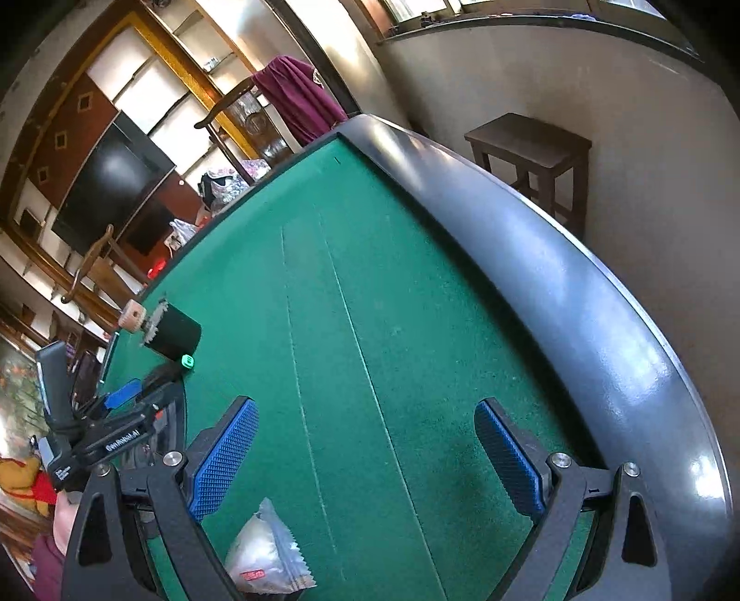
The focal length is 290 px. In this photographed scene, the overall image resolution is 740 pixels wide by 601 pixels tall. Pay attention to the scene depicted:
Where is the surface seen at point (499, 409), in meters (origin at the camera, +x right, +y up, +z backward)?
(0.050, -0.034, -0.094)

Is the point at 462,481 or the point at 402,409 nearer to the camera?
the point at 462,481

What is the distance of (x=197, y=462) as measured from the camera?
6.5cm

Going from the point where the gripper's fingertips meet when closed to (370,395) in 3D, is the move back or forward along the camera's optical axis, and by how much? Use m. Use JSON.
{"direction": "forward", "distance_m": 0.027}

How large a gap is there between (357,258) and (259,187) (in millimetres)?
349

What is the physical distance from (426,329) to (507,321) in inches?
1.84

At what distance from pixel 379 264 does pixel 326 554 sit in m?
0.19

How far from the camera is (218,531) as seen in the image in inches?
5.80

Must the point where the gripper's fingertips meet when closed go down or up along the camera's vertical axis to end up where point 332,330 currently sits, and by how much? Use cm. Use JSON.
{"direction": "up", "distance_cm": 2.9}

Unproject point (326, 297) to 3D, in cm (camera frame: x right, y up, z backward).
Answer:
(-2.9, 1.7, -21.5)

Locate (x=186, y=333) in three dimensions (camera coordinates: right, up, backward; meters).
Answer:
(-0.197, -0.016, -0.268)

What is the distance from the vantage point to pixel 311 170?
0.38 metres

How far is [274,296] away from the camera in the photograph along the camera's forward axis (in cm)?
24.9

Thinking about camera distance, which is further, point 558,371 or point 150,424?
point 150,424

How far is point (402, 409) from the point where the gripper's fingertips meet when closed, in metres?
0.03

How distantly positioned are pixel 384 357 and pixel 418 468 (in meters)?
0.07

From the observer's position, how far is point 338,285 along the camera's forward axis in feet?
0.71

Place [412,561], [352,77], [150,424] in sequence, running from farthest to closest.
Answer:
[352,77]
[150,424]
[412,561]

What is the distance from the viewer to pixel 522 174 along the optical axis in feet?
2.87

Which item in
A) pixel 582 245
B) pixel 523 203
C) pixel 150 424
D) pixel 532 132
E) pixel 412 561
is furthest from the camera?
pixel 532 132

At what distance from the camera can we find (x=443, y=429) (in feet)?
0.42

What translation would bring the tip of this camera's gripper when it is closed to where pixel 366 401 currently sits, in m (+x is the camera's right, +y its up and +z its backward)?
(0.000, -0.010, -0.026)

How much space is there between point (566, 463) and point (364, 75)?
1803mm

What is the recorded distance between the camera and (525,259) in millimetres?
143

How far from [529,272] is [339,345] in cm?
12.6

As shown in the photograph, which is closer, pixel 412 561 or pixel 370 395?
pixel 412 561

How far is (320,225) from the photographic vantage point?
276mm
